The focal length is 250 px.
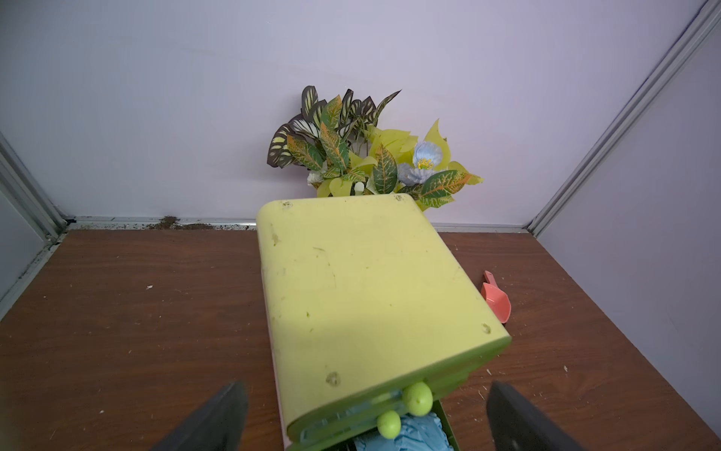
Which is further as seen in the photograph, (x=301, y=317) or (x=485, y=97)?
(x=485, y=97)

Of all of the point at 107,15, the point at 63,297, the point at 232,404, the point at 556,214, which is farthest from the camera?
the point at 556,214

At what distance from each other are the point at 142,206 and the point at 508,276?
0.82 meters

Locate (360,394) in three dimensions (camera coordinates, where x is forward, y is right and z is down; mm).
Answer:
(162, -1, 89)

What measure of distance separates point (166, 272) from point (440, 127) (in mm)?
573

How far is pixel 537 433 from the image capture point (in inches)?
2.52

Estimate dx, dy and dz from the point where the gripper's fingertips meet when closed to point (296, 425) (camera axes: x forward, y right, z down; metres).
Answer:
(0.057, -0.039, 0.051)

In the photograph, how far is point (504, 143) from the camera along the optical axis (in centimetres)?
57.1

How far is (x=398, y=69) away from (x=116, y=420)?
604 mm

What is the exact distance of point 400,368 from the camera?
0.18 m

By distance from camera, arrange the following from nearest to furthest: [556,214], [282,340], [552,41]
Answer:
[282,340], [552,41], [556,214]

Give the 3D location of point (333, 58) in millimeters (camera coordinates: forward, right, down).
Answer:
(402, -44, -277)

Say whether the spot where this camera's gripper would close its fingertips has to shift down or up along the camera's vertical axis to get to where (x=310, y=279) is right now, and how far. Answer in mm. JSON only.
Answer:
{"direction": "up", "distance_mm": 24}

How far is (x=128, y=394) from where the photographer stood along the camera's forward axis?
31.7cm

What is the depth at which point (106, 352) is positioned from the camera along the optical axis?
34.3cm

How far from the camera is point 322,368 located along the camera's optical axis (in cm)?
16.6

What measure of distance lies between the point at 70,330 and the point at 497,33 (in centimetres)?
77.4

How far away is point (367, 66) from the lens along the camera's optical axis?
16.44 inches

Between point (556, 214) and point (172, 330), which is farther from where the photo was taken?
point (556, 214)

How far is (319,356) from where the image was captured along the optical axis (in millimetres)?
170

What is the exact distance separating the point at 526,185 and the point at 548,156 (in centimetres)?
7.8

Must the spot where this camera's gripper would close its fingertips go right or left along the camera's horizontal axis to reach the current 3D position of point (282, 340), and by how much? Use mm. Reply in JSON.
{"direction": "left", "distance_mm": 56}

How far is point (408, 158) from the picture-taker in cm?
38.7

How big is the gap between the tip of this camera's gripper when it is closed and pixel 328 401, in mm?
74

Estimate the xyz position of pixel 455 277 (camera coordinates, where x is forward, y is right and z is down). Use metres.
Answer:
(0.241, 0.089, 0.029)

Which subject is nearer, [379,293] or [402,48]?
[379,293]

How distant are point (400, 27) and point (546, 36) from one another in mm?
267
